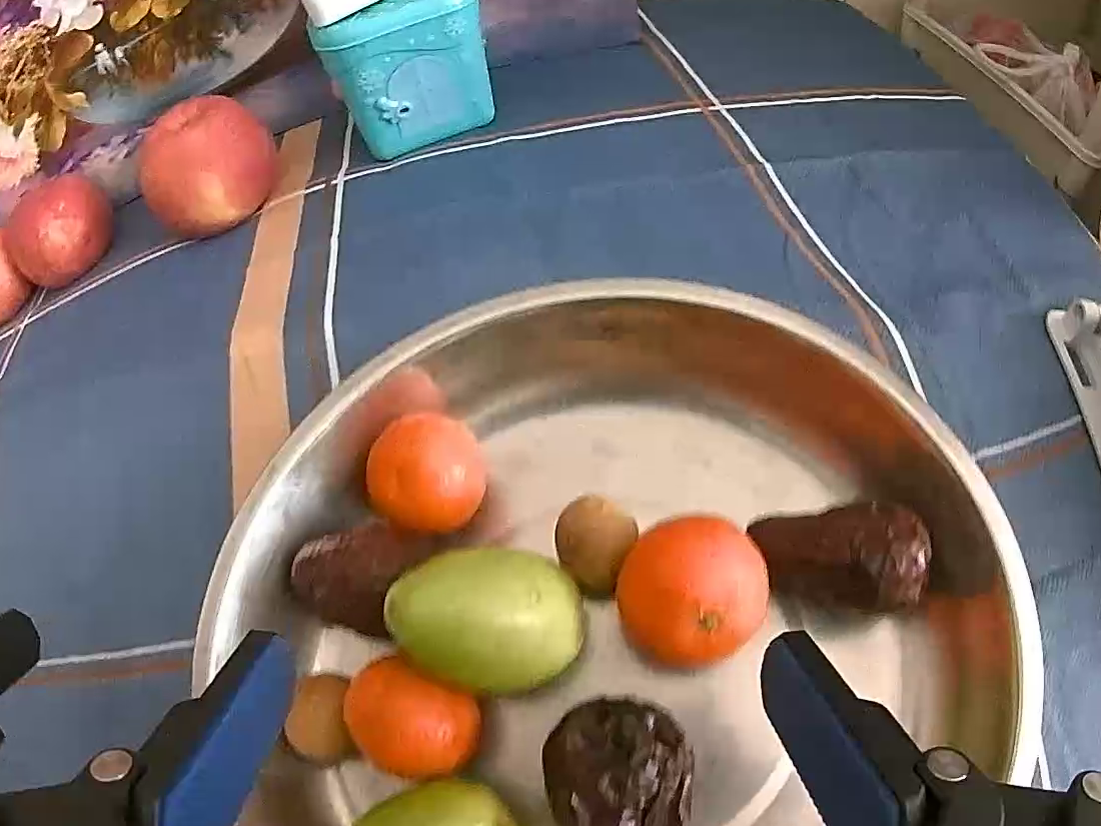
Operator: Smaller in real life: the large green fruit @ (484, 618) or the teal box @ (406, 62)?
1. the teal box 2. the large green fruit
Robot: 2
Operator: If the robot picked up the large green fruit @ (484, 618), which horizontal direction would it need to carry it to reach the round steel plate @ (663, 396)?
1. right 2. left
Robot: 1
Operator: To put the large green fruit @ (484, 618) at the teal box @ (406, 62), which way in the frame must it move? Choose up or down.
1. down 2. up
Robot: 2
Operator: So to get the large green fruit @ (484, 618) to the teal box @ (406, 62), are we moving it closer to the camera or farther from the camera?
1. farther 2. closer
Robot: 1
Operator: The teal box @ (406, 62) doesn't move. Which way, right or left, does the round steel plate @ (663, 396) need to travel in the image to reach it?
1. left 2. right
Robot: 1
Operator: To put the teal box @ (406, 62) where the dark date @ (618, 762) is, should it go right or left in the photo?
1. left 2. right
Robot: 2
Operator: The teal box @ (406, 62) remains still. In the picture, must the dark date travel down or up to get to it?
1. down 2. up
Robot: 2
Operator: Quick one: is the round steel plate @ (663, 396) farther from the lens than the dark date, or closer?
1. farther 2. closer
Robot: 1
